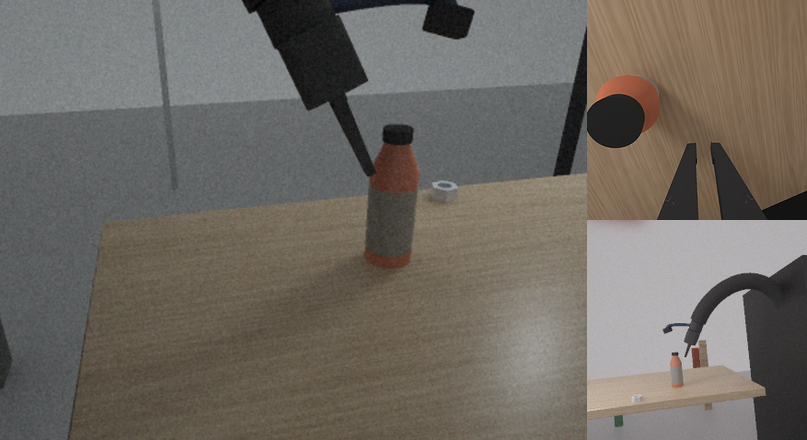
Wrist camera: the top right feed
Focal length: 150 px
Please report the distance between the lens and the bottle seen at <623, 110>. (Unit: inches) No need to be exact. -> 3 in
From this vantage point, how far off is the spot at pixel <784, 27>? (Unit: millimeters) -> 255 mm
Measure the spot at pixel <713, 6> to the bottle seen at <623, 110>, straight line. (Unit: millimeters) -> 210 mm
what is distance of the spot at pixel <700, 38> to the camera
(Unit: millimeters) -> 226 mm
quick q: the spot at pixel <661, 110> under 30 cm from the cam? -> yes
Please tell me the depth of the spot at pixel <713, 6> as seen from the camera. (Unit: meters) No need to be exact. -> 0.22 m
